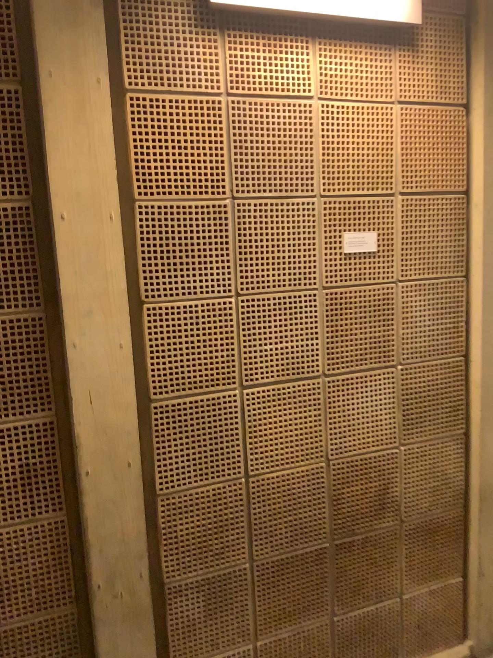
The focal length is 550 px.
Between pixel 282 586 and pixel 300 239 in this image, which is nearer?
pixel 300 239

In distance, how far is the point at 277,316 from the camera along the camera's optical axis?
4.92ft

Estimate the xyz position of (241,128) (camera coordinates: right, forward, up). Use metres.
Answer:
(-0.02, 1.40, 0.51)

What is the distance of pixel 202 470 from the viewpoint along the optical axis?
1473 millimetres

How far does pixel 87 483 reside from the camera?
1.34 meters

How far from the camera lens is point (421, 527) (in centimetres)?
177

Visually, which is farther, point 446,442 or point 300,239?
point 446,442

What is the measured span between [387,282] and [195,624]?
111cm

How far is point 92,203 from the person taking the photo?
1.27 metres

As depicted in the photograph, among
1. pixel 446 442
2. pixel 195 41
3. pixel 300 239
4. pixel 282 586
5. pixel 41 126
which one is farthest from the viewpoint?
pixel 446 442

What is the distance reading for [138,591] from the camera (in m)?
1.41

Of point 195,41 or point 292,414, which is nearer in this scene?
point 195,41

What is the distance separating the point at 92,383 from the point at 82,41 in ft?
2.55

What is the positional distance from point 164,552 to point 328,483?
510 mm

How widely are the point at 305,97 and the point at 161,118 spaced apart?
40 cm

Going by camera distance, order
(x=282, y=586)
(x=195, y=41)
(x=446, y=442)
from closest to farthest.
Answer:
(x=195, y=41) → (x=282, y=586) → (x=446, y=442)

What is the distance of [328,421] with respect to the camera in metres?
1.60

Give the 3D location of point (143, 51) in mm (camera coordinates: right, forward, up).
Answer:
(-247, 1298, 655)

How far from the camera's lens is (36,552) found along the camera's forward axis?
1.34m

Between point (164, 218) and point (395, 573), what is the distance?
4.34 ft

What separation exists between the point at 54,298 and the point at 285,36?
890mm

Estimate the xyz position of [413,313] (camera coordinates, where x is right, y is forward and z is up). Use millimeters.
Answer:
(504, 1658, 41)

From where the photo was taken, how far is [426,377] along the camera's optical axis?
170 cm
